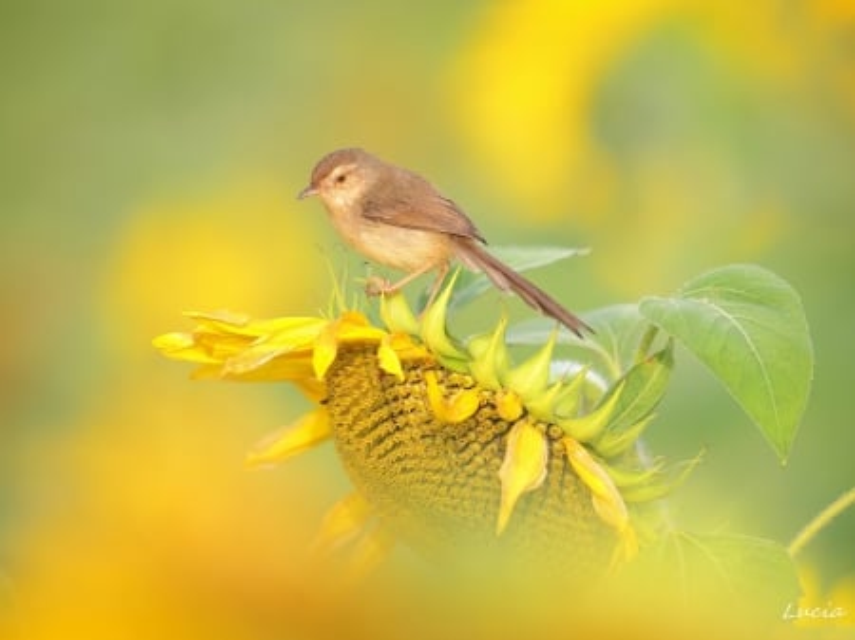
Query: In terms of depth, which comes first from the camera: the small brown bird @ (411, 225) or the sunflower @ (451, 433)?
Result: sunflower
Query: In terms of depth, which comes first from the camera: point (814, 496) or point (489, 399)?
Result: point (489, 399)
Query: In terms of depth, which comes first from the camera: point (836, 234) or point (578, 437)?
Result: point (578, 437)
